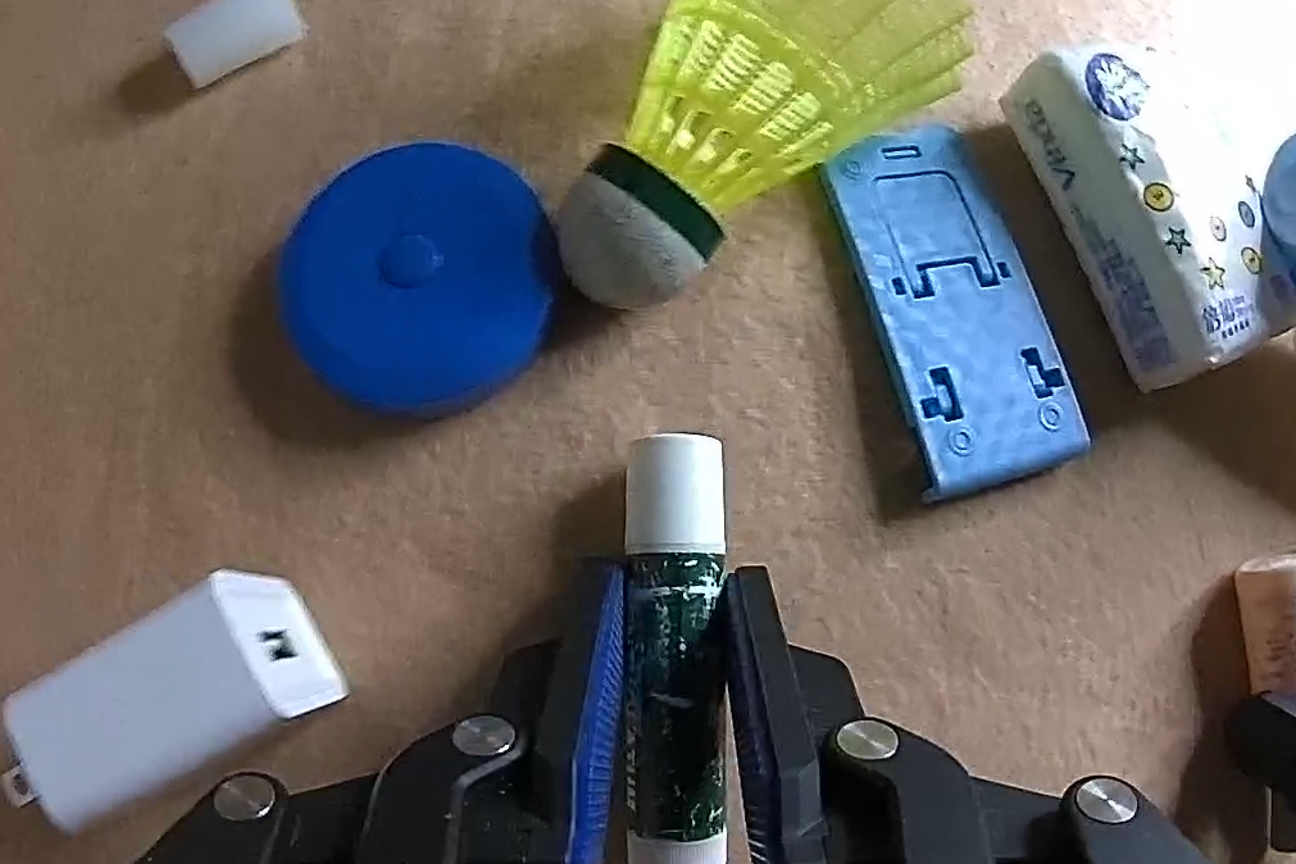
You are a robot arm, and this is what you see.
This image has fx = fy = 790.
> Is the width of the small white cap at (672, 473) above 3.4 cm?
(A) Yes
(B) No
B
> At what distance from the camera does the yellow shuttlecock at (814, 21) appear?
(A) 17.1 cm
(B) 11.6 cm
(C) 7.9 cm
B
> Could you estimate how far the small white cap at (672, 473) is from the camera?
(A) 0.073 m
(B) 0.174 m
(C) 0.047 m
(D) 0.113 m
D
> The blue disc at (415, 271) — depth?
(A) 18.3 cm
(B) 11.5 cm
B
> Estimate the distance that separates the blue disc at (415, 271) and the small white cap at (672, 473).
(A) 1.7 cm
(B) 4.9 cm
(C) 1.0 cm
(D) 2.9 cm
B
